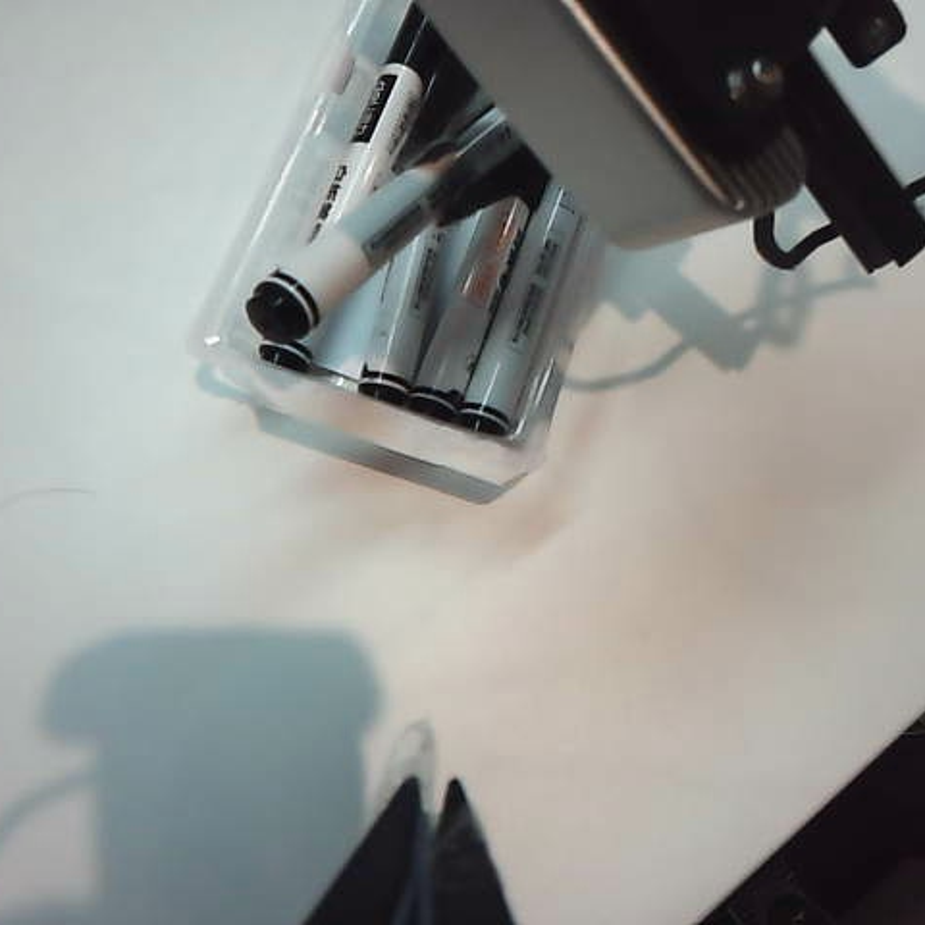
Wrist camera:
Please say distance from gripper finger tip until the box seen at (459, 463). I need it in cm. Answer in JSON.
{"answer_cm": 15.3}

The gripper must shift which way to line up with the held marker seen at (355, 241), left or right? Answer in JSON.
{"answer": "left"}

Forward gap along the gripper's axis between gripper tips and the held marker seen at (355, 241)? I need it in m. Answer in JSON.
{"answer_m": 0.138}

